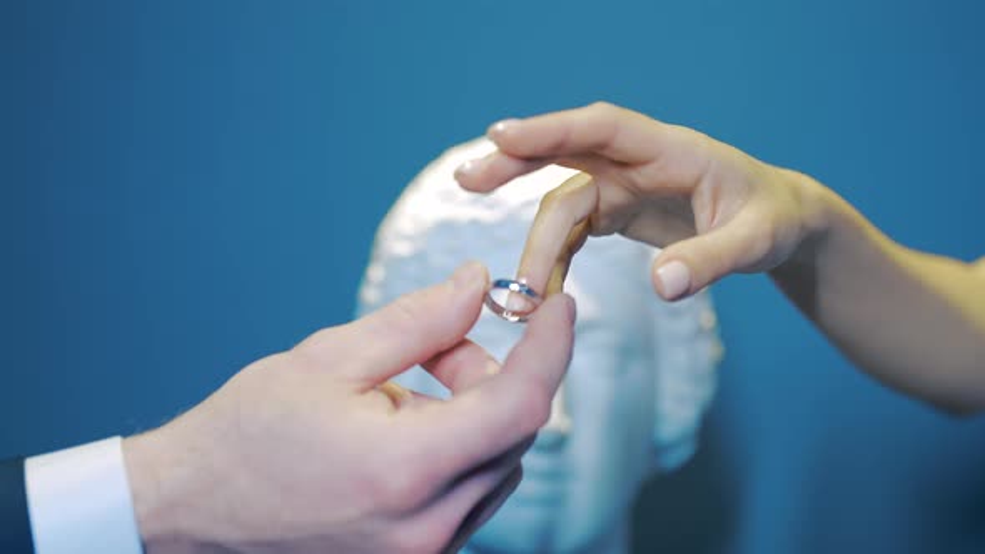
The ring setting has a depth from the camera of 55 cm.
The depth of the spot at <319, 362> is 52 cm.
Of the spot at <620, 254> and the spot at <421, 464>, nearest the camera position is the spot at <421, 464>.
Seen from the camera, the spot at <112, 459> lies at a depth of 53 cm.
